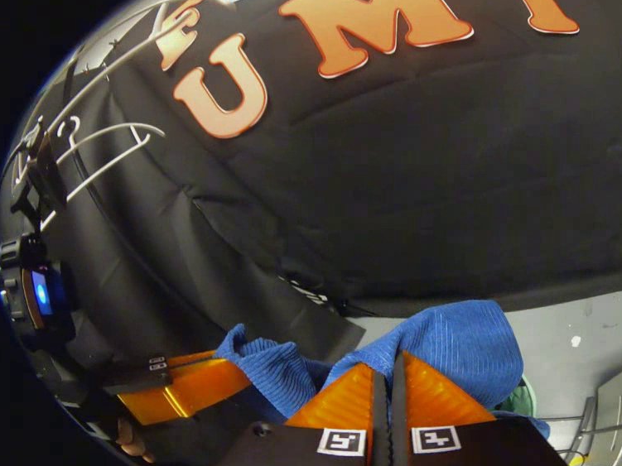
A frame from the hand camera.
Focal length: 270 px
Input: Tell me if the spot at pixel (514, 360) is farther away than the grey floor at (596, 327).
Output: no
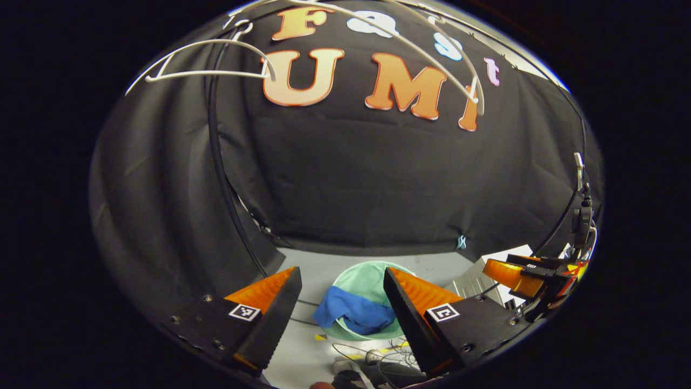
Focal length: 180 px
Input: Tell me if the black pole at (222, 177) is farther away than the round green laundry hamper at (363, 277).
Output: no
